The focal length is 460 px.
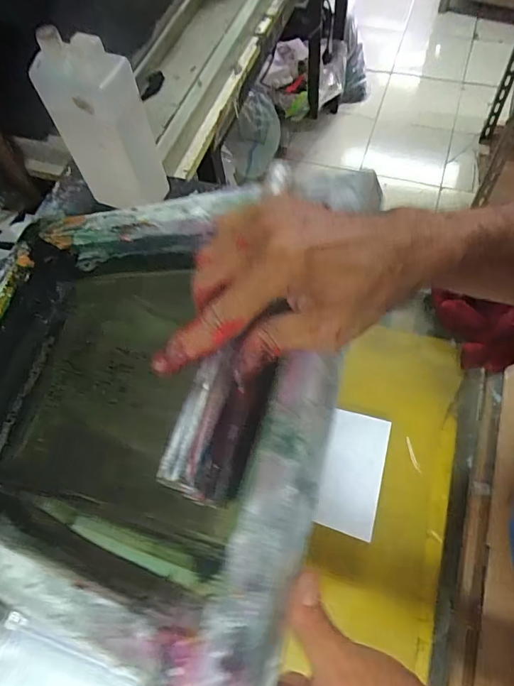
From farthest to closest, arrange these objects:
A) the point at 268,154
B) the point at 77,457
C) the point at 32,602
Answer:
the point at 268,154 → the point at 77,457 → the point at 32,602

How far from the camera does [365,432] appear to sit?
0.481m

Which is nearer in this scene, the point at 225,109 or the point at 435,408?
the point at 435,408

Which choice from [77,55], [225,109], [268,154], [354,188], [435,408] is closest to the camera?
[354,188]

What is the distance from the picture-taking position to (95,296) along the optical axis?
1.605 feet

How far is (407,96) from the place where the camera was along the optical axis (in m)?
1.798

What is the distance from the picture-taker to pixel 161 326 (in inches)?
16.51

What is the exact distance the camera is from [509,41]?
1.861 metres

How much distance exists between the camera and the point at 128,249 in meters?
0.506

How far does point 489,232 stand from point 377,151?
1.767 meters

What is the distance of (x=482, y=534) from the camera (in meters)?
0.431

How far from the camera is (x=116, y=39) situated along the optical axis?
2.181ft

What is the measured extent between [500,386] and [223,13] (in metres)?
0.771

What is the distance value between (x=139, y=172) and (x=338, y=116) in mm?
1329

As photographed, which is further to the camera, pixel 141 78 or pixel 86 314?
pixel 141 78

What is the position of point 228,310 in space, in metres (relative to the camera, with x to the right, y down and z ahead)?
(-0.014, -0.016, 0.229)

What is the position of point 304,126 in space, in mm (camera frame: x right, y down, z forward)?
(167, -766, 1610)

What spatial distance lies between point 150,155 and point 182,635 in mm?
513

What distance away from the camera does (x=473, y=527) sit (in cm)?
43.6

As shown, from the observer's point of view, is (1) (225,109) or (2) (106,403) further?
(1) (225,109)

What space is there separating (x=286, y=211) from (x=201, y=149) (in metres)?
0.593

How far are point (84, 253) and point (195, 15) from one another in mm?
505

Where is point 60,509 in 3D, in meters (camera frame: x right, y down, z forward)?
(-0.156, 0.132, 0.362)
